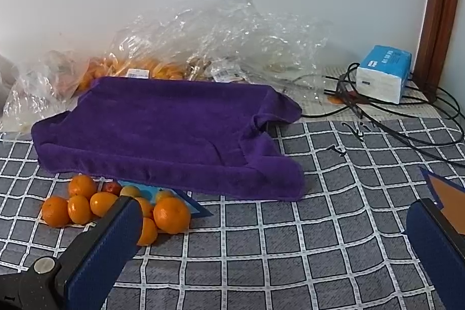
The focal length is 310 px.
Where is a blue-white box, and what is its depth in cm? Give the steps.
Position in the image: (385, 73)
Endpoints: (358, 65), (407, 80)
Size in pixels = sqrt((407 - 358)**2 + (80 - 65)**2) = 51 px
Real size ~ 9.4 cm
Distance from the camera = focal length * real size / size in pixels = 310 * 9.4 / 51 = 57.1 cm
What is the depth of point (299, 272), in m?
0.284
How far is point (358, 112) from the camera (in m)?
0.514
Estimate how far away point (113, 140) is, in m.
0.432
